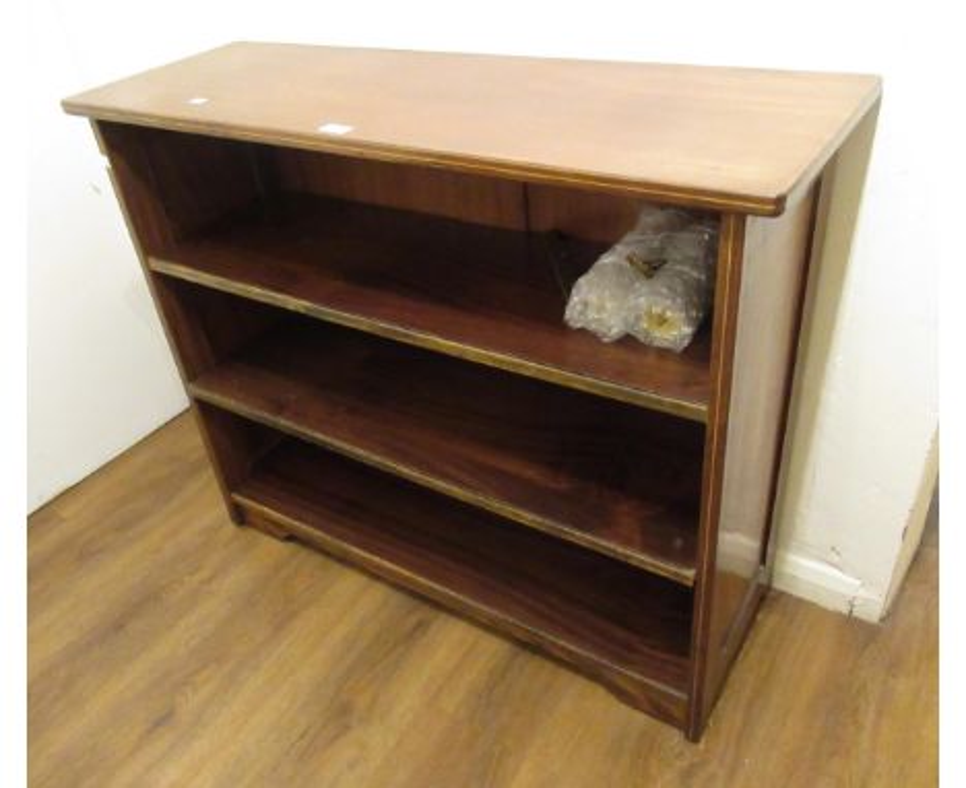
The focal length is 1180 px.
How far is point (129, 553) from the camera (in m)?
2.209
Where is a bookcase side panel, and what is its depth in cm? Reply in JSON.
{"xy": [748, 436], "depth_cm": 154.0}
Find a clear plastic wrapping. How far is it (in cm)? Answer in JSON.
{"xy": [649, 281], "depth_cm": 149.8}
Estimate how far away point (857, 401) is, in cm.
170.7
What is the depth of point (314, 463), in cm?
219.7
